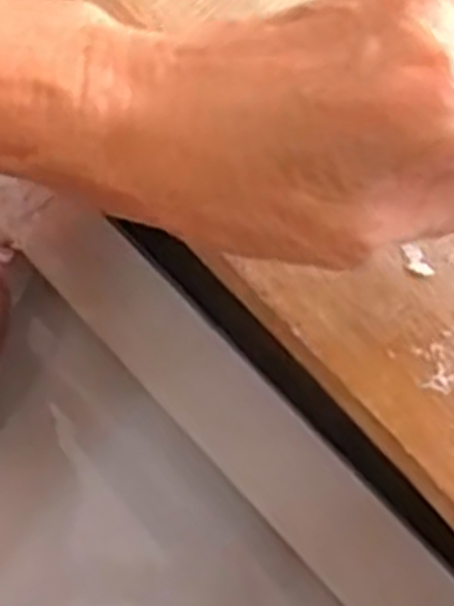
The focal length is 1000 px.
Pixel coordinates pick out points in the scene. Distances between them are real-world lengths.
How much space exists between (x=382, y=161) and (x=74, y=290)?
550mm

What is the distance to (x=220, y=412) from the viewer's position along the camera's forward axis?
73.1 centimetres

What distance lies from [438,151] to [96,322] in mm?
553

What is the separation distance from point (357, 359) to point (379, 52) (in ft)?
0.352

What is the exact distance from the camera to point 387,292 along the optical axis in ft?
0.991

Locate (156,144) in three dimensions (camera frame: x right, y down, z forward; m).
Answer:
(-0.016, -0.036, 0.225)

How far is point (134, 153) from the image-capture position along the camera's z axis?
8.94 inches

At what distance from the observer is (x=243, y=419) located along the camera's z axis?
0.725 meters

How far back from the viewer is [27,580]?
0.713 m

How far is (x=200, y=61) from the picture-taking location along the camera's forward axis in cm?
23.0

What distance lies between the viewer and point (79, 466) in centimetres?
73.8

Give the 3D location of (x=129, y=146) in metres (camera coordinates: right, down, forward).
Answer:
(-0.022, -0.036, 0.227)

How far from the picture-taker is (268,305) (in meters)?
0.301

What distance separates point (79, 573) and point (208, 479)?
0.113 metres

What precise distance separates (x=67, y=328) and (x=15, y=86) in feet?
1.816

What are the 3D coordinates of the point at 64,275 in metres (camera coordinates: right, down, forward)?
(-0.122, -0.021, 0.744)

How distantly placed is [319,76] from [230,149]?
0.082 ft

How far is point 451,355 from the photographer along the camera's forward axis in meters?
0.296
